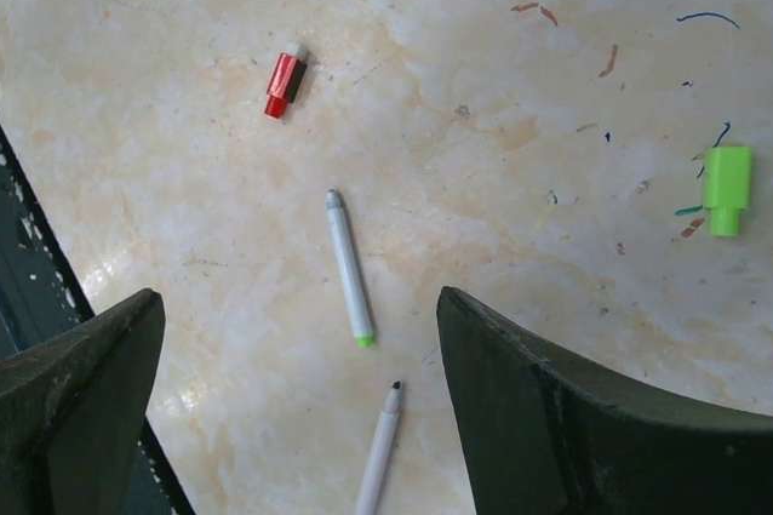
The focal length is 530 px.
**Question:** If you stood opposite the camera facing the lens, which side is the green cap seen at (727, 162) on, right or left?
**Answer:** left

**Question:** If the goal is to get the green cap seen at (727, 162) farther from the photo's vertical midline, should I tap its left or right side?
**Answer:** left

